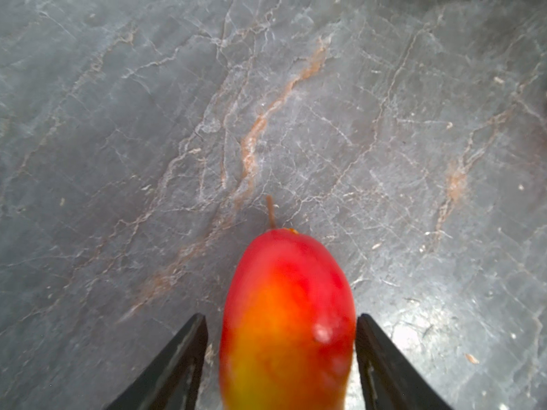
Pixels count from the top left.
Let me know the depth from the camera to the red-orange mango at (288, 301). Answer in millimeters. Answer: Around 73 mm.
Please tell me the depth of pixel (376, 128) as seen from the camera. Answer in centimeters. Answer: I'd estimate 12.5 cm.
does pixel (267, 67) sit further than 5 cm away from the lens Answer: Yes
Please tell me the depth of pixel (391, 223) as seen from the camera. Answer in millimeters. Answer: 120 mm, roughly.
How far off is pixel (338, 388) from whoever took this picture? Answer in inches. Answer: I'd estimate 3.0 in.
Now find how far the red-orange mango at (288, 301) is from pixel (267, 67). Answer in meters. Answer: They're about 0.117 m apart.
